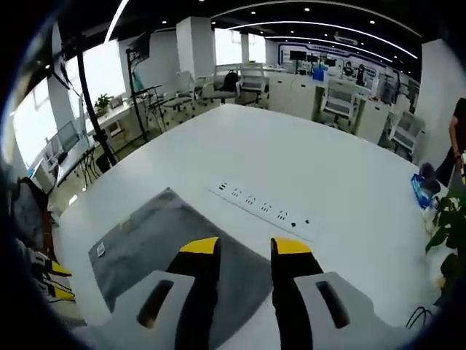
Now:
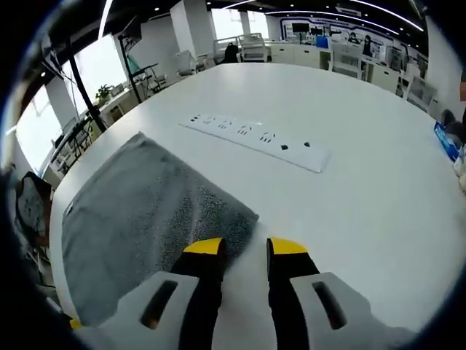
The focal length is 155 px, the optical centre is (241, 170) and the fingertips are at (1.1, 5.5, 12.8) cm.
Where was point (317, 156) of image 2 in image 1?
[313, 229]
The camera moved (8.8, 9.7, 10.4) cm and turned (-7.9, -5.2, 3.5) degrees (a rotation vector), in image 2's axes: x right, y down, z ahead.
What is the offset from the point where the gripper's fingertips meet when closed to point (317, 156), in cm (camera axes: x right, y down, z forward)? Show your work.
Same point in image 1: (313, 229)
Lens distortion: too large to triangulate
Depth ≈ 18.5 cm
Right of the camera ≈ 10.0 cm
Down from the camera ≈ -1.9 cm
From the fingertips = (right, down, depth) − fingertips = (10.0, -1.9, 18.5) − (1.1, 5.5, 12.8) = (8.9, -7.4, 5.7) cm
Between the fingers? no
